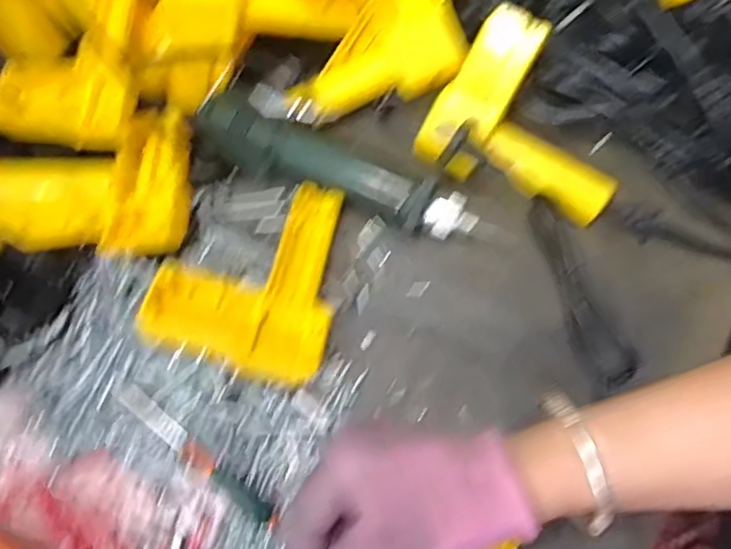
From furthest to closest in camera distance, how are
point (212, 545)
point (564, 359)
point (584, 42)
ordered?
point (584, 42), point (564, 359), point (212, 545)

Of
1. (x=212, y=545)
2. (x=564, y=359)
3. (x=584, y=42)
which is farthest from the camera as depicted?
(x=584, y=42)

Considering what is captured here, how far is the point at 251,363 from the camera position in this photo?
37.5 centimetres

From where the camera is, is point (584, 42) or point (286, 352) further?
point (584, 42)

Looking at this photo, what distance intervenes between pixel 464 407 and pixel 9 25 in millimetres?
440

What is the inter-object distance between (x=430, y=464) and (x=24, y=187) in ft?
1.187

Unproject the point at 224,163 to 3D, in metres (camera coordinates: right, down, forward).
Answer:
(-0.109, -0.086, 0.442)

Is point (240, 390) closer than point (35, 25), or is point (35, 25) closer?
point (240, 390)

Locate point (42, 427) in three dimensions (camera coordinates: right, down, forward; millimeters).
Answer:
(-215, 102, 381)

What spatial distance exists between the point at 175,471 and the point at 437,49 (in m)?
0.345

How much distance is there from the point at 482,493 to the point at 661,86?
13.66 inches

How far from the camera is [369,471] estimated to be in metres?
0.273

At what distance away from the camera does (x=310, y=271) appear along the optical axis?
41.0cm

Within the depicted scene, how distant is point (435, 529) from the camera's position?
26.3 centimetres

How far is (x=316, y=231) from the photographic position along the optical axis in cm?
42.2

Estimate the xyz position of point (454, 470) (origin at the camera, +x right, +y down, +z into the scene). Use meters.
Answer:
(0.042, 0.091, 0.266)

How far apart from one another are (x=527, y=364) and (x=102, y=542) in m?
0.301

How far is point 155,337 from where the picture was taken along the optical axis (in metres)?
0.367

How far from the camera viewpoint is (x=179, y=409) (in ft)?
1.223

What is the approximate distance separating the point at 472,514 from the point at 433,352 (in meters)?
0.157

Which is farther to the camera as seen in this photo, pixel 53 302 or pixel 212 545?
pixel 53 302

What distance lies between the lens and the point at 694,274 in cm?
42.5

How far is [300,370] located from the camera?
1.227ft
